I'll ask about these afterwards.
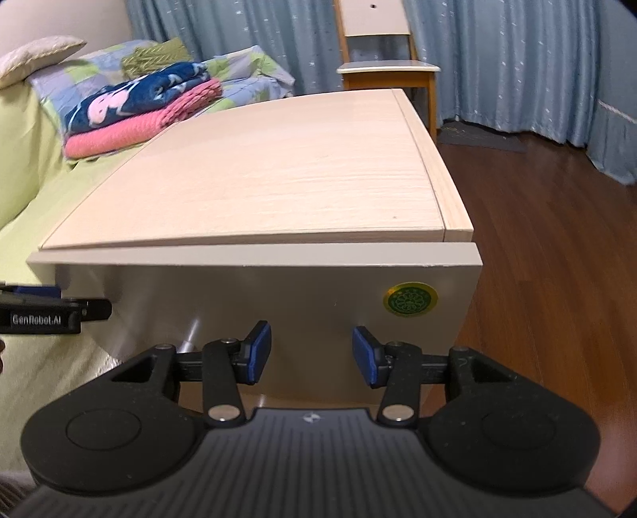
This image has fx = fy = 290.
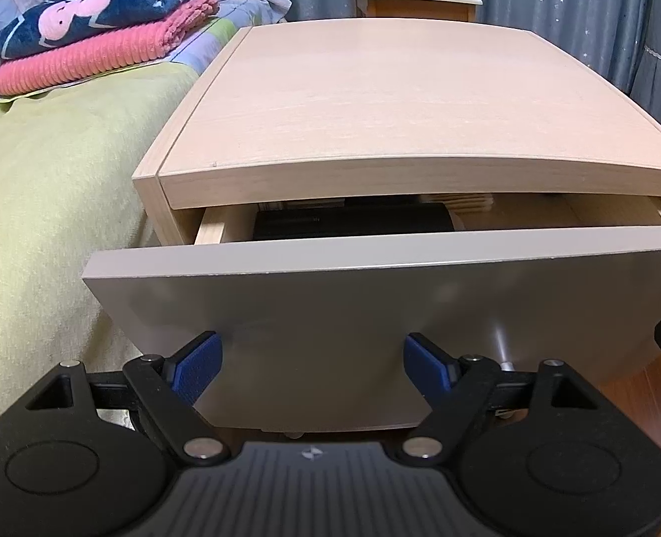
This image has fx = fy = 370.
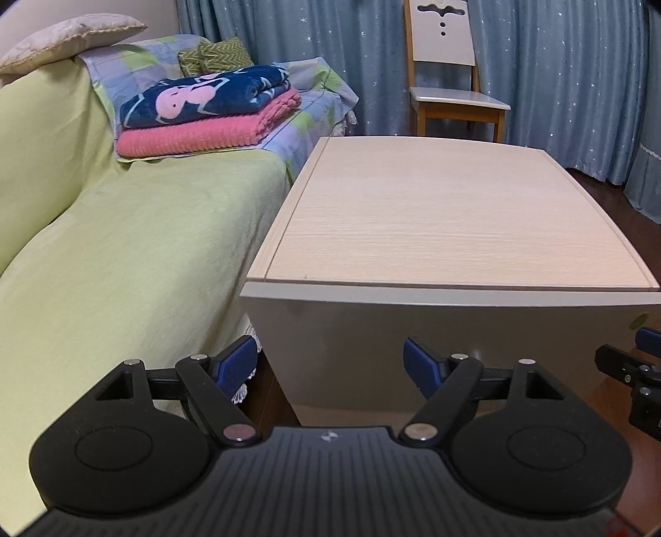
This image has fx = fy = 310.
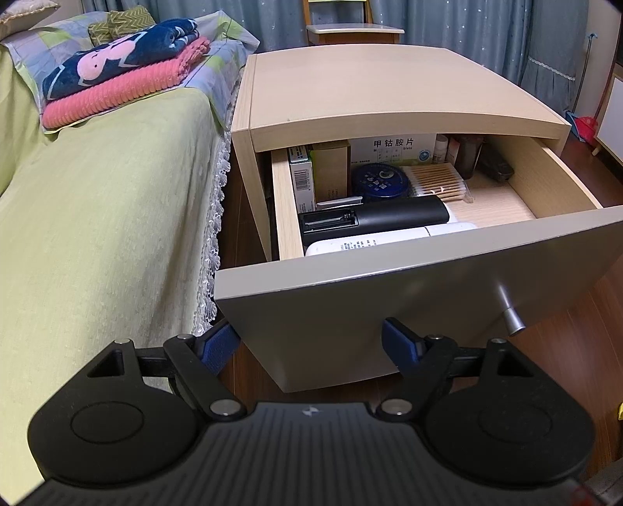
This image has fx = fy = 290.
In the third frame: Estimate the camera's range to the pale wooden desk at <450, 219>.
10.6 in.

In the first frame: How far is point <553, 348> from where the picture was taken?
19.1 in.

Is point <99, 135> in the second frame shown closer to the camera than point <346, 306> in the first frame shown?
No.

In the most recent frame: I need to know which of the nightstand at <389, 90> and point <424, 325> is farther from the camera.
The nightstand at <389, 90>.

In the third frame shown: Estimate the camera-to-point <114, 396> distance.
2.9 in.

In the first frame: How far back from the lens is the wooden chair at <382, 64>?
40.4 in.

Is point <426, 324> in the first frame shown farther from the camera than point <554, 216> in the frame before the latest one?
No.

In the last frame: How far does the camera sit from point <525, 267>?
4.9 in.

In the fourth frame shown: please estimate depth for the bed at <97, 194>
11.5 in.

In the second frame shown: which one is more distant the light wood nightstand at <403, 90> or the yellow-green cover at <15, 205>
The yellow-green cover.

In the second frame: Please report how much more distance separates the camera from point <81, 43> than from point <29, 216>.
10.3 in.

